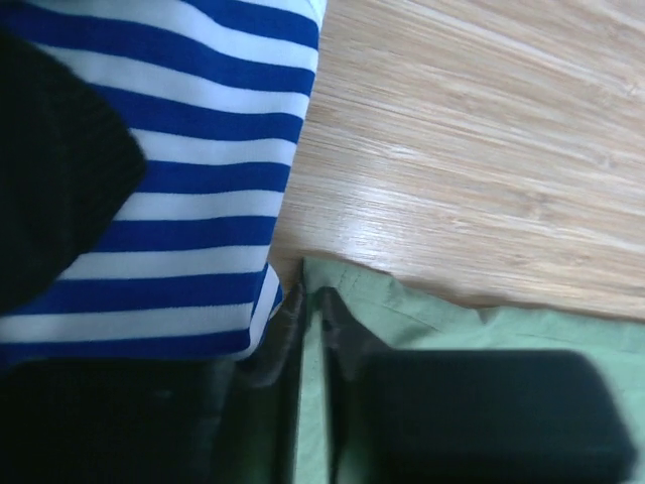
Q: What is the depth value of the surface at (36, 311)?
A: 5.8 cm
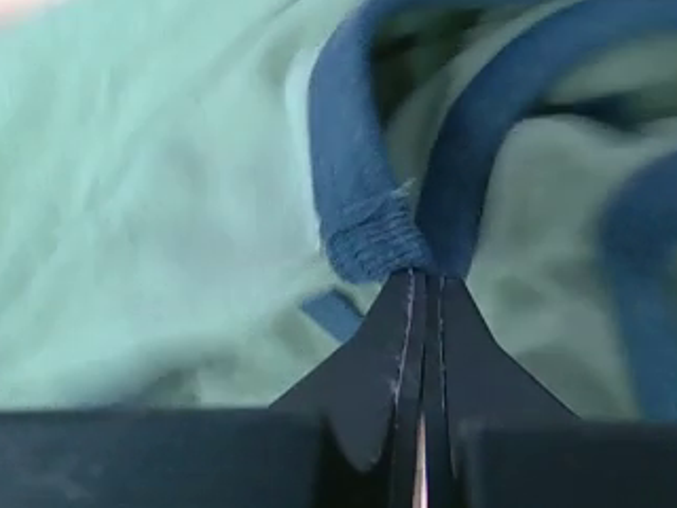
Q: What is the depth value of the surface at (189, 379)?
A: 26.1 cm
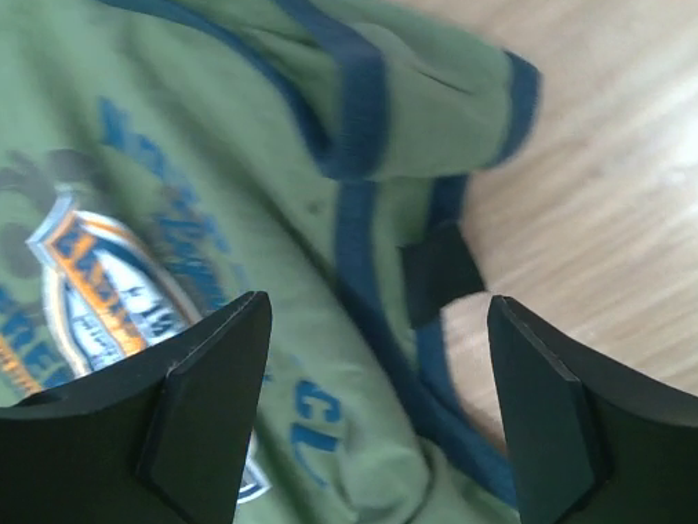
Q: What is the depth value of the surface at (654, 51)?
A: 18.5 cm
